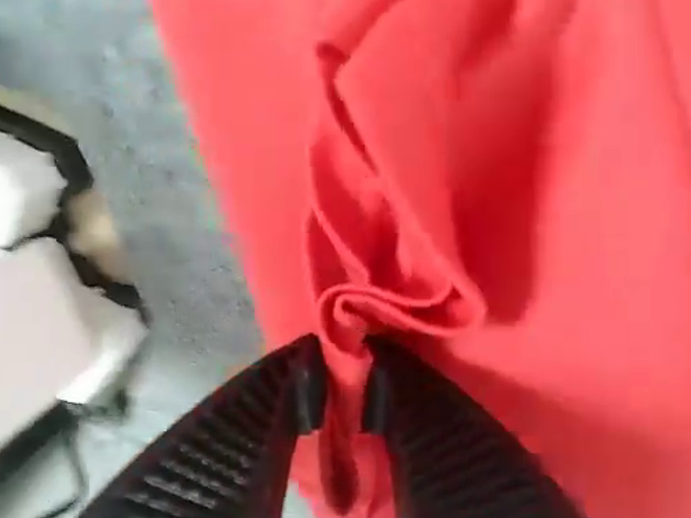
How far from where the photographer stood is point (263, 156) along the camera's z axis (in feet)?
0.476

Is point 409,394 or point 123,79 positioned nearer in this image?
point 409,394

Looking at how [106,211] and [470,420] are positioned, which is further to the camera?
[106,211]

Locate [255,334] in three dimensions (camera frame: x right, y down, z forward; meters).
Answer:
(-0.028, 0.024, 0.198)

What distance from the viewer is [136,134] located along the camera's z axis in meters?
0.175

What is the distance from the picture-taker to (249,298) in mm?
190

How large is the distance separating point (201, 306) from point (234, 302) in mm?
15

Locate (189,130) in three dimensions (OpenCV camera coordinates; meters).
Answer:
(-0.042, -0.034, 0.167)

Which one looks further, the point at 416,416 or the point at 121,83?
the point at 121,83

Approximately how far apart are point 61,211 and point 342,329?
4.88 inches

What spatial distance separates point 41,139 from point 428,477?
0.162 meters

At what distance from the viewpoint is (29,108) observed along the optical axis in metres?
0.189

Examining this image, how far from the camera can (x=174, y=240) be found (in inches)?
7.55

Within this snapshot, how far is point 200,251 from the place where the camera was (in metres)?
0.189

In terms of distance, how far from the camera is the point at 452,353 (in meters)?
0.140

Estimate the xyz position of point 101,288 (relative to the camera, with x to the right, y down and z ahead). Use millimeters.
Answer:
(-85, 10, 221)

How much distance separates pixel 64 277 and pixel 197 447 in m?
0.129

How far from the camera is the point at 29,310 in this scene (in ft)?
0.641

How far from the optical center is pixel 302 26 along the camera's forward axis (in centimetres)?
12.6

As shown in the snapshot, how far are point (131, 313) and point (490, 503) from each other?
0.167 meters
